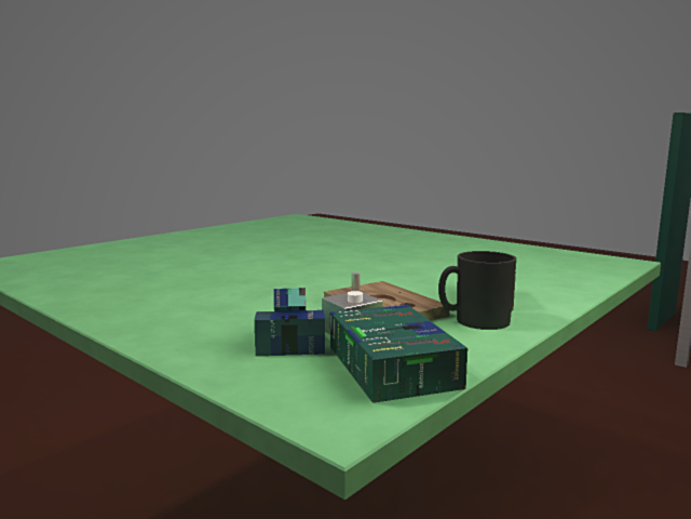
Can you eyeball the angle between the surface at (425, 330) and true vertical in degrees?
90
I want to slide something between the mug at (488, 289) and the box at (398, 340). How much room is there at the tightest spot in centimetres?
7.7
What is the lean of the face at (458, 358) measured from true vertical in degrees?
0
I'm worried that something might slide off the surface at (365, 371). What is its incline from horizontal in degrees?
90
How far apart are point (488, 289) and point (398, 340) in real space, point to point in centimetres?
21.1
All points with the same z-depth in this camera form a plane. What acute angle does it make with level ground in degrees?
77
